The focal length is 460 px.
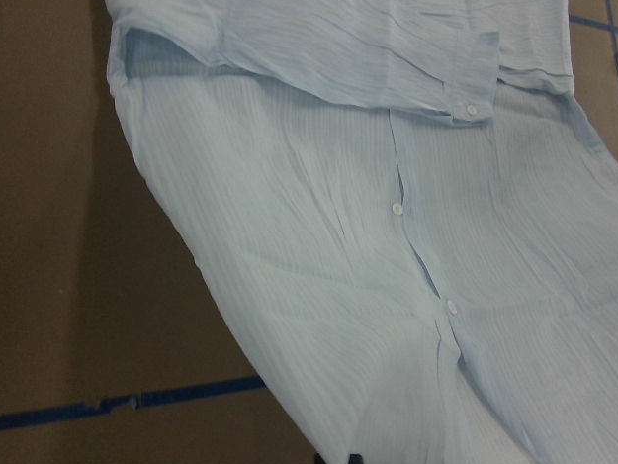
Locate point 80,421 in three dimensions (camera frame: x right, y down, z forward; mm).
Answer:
(-153, 127, 306)

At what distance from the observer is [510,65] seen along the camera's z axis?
0.505 metres

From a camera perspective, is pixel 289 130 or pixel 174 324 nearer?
pixel 174 324

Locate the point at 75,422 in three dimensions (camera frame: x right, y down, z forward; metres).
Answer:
(-0.156, 0.127, 0.305)

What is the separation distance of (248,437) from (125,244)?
0.169m

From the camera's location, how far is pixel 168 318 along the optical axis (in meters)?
0.337

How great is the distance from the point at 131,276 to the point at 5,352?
0.091m

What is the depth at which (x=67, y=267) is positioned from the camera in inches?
12.67

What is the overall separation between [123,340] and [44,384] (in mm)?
54

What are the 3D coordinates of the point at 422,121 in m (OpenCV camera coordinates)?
(0.110, -0.107, 0.444)

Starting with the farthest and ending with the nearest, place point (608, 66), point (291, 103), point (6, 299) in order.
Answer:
point (608, 66) → point (291, 103) → point (6, 299)

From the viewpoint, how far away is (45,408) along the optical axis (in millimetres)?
301

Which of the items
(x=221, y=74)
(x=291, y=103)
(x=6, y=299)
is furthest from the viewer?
(x=291, y=103)

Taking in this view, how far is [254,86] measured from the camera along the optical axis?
36.1cm

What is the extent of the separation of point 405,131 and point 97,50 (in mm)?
268

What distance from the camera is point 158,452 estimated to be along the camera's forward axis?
31.8cm

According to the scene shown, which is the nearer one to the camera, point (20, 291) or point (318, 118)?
point (20, 291)

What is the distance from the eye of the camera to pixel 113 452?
0.309 m

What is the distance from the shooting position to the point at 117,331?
32.4 centimetres

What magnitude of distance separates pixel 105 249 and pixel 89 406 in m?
0.107

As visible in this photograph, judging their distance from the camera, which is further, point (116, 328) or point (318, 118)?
point (318, 118)

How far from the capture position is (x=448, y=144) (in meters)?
0.458

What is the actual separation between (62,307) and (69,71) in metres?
0.173
